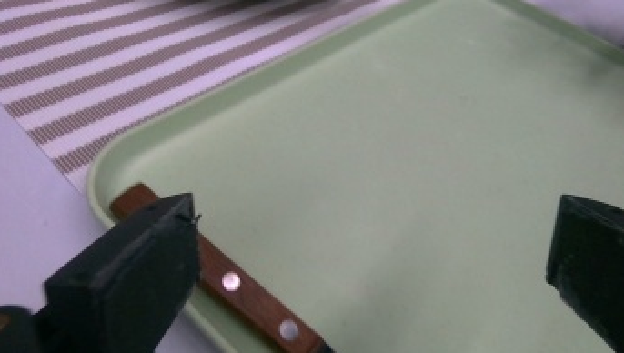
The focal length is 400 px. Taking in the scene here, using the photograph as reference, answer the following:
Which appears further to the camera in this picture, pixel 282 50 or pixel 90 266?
pixel 282 50

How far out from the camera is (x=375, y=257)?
0.173 m

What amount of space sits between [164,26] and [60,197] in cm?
14.0

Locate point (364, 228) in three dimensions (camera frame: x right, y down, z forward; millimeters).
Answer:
(25, 24, 182)

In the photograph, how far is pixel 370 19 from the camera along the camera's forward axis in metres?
0.284

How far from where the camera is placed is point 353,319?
6.04 inches

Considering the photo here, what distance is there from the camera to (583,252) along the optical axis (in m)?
0.080

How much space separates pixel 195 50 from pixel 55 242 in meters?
0.143

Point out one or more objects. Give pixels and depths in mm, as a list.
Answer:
- handle (244,293): 143 mm

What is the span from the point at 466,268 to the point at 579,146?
139 millimetres

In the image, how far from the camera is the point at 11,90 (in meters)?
0.211

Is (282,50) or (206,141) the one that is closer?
(206,141)

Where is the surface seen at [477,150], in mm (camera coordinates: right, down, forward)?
(98, -16, 228)

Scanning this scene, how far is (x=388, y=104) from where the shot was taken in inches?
9.55

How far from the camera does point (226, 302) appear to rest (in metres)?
0.144

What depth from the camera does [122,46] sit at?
0.246 meters

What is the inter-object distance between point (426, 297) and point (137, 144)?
14.6 cm

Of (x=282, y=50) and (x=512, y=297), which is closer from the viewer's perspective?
(x=512, y=297)
